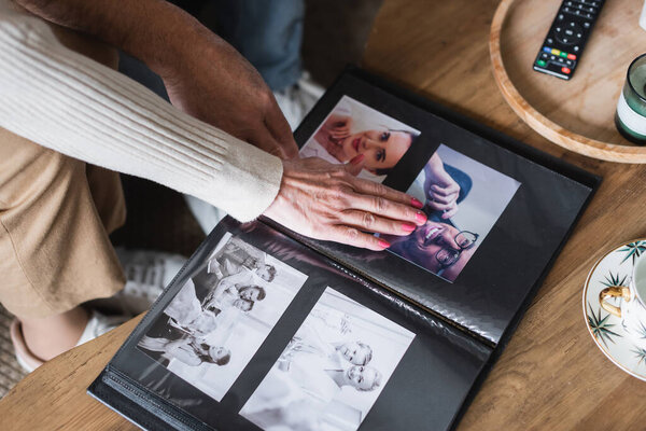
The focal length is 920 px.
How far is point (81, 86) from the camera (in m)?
0.893
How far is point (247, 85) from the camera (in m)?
1.045
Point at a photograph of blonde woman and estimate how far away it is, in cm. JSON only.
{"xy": [361, 139], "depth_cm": 103.6}
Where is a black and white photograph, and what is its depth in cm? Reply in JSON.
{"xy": [222, 315], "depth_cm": 93.6}
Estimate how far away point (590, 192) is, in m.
0.983
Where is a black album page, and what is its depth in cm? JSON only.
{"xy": [458, 199], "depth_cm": 98.7}
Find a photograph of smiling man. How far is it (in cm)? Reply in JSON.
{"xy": [453, 211], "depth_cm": 98.2}
